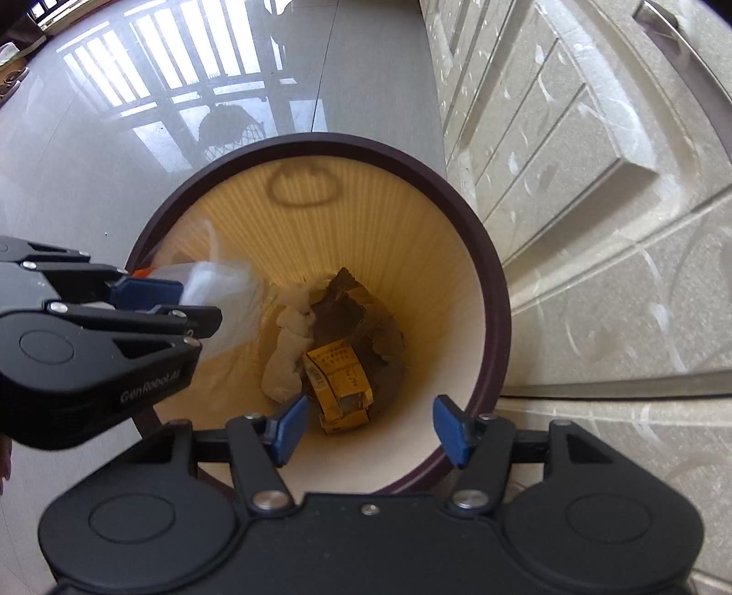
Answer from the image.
**Question:** How much distance separates the camera from the dark brown crumpled wrapper at pixel (361, 315)?
**Answer:** About 38 centimetres.

**Question:** How much distance separates the camera from the squashed yellow printed carton at pixel (341, 382)?
**Answer:** About 35 centimetres.

**Question:** How much distance separates the camera from pixel (145, 83)?
**Answer:** About 54 centimetres.

**Question:** How much distance separates the camera from pixel (438, 551)?
**Answer:** About 4 centimetres.

**Question:** How much distance separates the camera from pixel (474, 116)?
**Answer:** About 30 centimetres.

**Question:** How much distance separates the camera from pixel (544, 401)?
**Answer:** About 18 centimetres.

**Question:** What's the distance from my viewpoint to pixel (422, 87)?
**Answer:** 54 centimetres or so.

**Question:** Of pixel (434, 223) and pixel (285, 243), which sits deeper in the scene?
**Answer:** Pixel (285, 243), I'd say.

